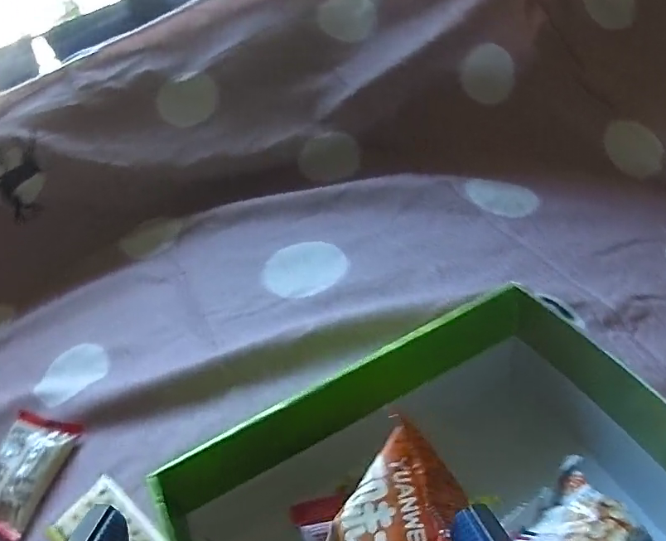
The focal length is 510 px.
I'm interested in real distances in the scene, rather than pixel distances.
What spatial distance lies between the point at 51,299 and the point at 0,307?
8.2 centimetres

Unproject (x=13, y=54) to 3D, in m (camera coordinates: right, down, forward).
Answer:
(-0.752, -0.580, 1.003)

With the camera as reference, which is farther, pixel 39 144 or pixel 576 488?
pixel 39 144

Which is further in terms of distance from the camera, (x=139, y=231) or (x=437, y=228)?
(x=139, y=231)

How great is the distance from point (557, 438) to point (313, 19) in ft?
1.596

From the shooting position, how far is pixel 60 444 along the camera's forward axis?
0.969ft

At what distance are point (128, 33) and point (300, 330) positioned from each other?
44.7 cm

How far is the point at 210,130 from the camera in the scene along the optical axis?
511mm

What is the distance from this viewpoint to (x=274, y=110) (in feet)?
1.690

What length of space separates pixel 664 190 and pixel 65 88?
0.658 m

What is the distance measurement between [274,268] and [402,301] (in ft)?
0.383

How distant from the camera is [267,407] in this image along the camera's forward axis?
0.988 ft

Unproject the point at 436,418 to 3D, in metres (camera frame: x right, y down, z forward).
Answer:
(0.057, 0.078, 0.261)

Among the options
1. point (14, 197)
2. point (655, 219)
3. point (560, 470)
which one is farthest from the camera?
point (14, 197)

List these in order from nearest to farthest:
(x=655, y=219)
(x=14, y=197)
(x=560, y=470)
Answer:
(x=560, y=470) → (x=655, y=219) → (x=14, y=197)

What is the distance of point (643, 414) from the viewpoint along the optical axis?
0.611 feet

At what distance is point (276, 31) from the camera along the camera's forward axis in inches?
20.76

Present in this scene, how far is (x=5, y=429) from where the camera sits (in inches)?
12.54

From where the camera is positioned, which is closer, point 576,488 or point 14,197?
point 576,488

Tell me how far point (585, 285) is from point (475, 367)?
0.150 m

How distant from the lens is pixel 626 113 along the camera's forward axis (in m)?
0.489

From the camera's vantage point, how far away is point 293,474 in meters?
0.231

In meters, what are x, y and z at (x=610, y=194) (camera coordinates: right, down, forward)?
(0.274, -0.087, 0.454)
